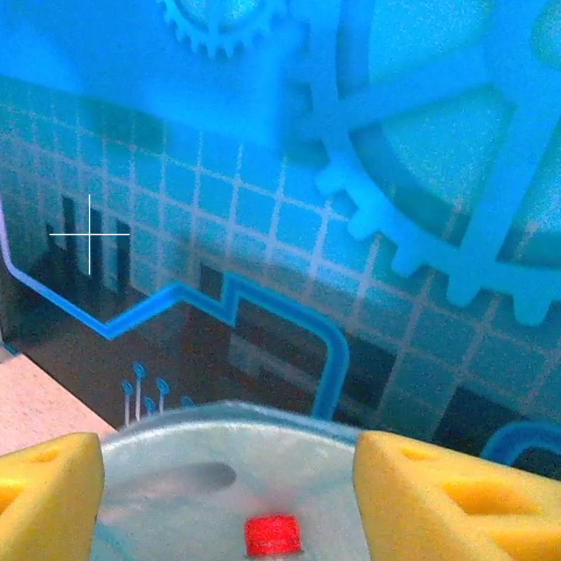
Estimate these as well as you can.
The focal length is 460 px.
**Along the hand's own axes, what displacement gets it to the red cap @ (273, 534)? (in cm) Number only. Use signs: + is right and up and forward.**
[+2.6, -15.6, +9.1]

